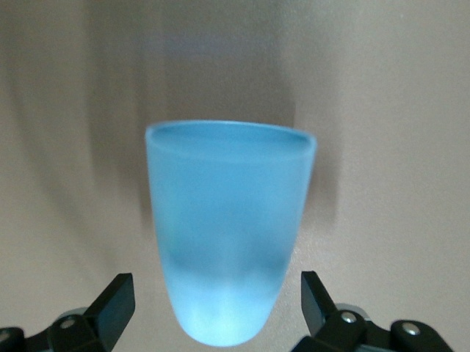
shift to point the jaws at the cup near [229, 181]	Right 0.008 m; up 0.065 m
